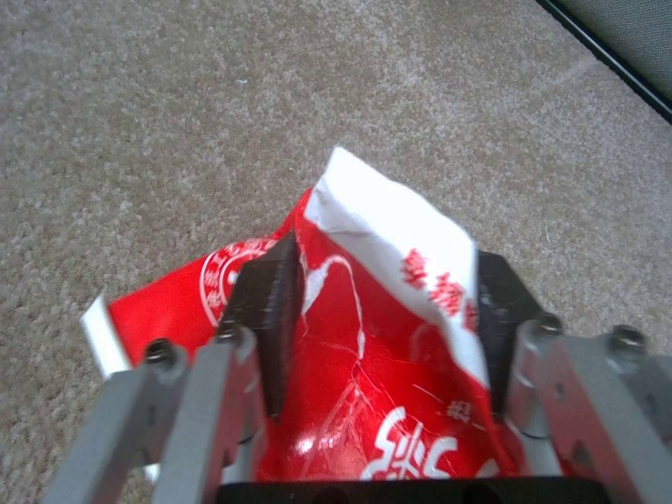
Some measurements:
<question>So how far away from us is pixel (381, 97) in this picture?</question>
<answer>Roughly 225 mm.</answer>
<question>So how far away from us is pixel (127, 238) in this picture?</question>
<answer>Roughly 136 mm.</answer>
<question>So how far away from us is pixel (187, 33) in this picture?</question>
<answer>Roughly 195 mm.</answer>
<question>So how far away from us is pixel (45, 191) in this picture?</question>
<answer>Roughly 134 mm.</answer>
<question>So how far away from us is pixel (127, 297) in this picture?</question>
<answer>Roughly 123 mm.</answer>
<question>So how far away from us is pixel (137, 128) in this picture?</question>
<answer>Roughly 158 mm.</answer>
